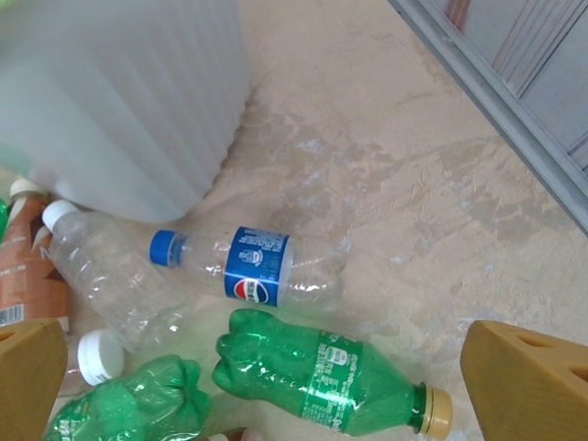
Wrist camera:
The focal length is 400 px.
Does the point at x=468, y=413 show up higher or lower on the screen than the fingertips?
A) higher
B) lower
B
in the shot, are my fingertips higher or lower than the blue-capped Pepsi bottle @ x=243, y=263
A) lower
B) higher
A
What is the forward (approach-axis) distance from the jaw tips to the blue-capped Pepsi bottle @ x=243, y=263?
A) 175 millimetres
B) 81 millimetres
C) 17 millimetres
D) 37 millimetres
A
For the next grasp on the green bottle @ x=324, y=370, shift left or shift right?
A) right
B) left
A
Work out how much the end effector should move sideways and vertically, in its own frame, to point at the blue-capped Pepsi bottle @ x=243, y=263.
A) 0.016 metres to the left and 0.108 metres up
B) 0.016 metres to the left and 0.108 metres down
B
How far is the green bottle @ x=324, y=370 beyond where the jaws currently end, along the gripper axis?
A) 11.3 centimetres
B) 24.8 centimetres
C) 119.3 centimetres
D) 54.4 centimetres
A
